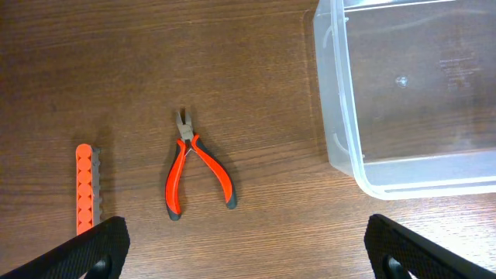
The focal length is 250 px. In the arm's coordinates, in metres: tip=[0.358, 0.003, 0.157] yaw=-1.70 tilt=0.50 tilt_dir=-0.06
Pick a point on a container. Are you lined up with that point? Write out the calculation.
Container: pixel (405, 49)
Where the gripper would land: (253, 179)
Error right in the image ≈ 0.158 m
Error up in the image ≈ 0.136 m
Image right, in the arm's axes = (cos(yaw), sin(yaw)) = (cos(-1.70), sin(-1.70)) = (-0.129, -0.992)
Image up, in the arm's axes = (-sin(yaw), cos(yaw)) = (0.992, -0.129)
Move = error right × image right + error up × image up = 0.158 × (-0.129, -0.992) + 0.136 × (0.992, -0.129) = (0.115, -0.174) m
Goal = tip + move = (0.358, 0.003) + (0.115, -0.174) = (0.473, -0.171) m
Distance to move = √(0.115² + (-0.174)²) = 0.209 m
Lined up (within 0.02 m)? 0.209 ≥ 0.02, so no
